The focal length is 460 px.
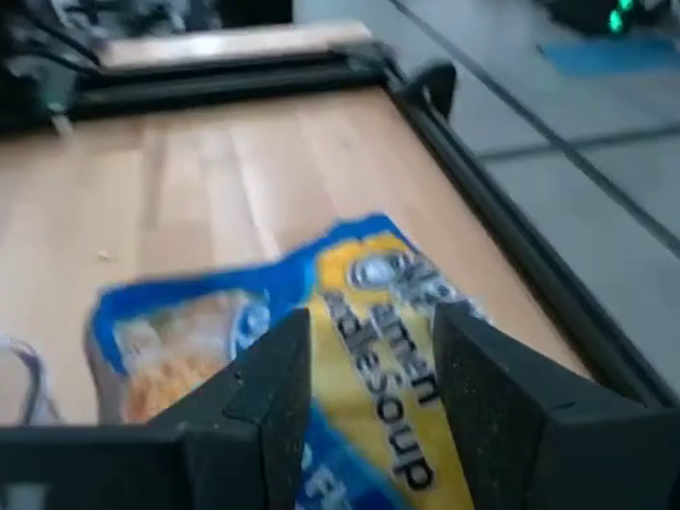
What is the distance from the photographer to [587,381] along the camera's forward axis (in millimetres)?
70

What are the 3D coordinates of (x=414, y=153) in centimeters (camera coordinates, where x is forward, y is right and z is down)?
(39.9, 6.4, -8.7)

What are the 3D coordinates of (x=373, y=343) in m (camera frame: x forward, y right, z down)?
(0.135, 0.010, 0.026)

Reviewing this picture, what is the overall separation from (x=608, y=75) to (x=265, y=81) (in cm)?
261.5

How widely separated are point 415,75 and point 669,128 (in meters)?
2.22

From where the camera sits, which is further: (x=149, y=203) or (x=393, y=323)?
(x=149, y=203)

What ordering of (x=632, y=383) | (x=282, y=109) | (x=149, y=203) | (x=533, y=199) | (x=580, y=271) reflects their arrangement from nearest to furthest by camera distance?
(x=632, y=383)
(x=149, y=203)
(x=282, y=109)
(x=580, y=271)
(x=533, y=199)

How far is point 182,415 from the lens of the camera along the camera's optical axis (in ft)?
0.20

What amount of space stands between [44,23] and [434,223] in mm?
396

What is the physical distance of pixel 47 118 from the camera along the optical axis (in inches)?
15.63

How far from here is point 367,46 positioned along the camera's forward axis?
1.699 feet

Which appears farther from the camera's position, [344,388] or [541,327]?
[541,327]

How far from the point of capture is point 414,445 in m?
0.12

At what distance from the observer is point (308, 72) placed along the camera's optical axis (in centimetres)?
48.0

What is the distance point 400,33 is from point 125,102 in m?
2.74

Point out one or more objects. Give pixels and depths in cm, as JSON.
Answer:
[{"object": "blue-and-yellow packet", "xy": [342, 326], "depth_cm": 14.1}]

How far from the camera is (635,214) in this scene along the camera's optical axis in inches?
65.81

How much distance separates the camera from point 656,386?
0.23 m
